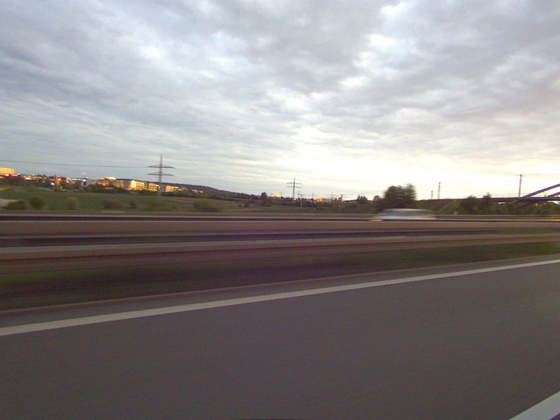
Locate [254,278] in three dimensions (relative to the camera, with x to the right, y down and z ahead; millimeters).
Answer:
(-527, 1346, 7005)

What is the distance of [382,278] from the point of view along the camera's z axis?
7844 millimetres

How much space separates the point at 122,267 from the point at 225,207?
44.2 metres

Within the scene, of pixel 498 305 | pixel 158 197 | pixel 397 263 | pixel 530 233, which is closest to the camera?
pixel 498 305

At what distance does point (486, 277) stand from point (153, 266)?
7.59 meters

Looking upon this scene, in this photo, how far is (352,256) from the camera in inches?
361

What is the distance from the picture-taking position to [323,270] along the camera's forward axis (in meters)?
8.19

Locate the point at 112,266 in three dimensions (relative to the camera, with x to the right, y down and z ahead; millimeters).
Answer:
(-2749, 897, 5572)

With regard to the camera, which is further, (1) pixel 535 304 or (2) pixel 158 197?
(2) pixel 158 197

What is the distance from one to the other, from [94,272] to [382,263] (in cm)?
676

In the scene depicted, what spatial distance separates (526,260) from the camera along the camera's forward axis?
11.8m

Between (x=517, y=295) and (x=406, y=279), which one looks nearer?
(x=517, y=295)

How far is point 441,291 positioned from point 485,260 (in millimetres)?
5370

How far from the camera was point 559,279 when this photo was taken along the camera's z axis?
327 inches

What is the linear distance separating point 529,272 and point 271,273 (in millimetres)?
7094

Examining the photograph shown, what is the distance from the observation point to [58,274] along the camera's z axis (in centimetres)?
610

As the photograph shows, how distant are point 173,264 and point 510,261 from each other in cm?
1072

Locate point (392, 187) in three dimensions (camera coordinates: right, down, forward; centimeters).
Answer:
(2301, -450, 7122)

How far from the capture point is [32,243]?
7544 mm

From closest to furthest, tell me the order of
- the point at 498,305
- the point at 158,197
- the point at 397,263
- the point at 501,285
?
the point at 498,305
the point at 501,285
the point at 397,263
the point at 158,197

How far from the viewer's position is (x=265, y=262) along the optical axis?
27.8ft

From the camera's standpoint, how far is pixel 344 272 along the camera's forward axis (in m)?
8.14
